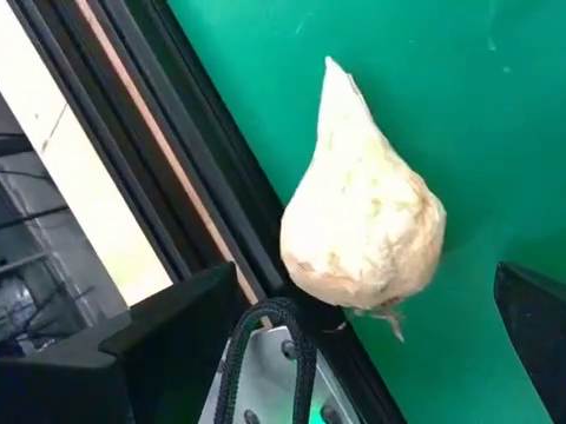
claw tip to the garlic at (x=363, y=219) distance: 2.2 centimeters
